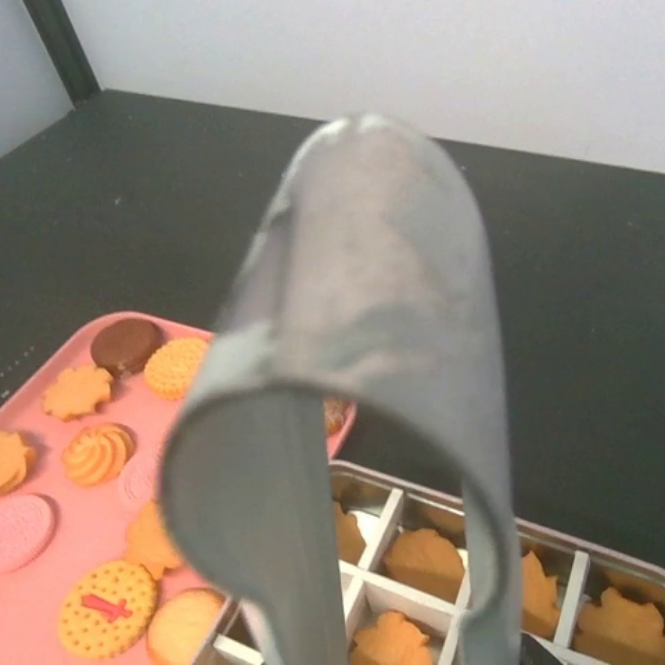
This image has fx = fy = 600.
the orange cookie seen at (78,394) est. width (cm): 4.4
the orange cookie seen at (78,394) range from camera (cm): 38.2
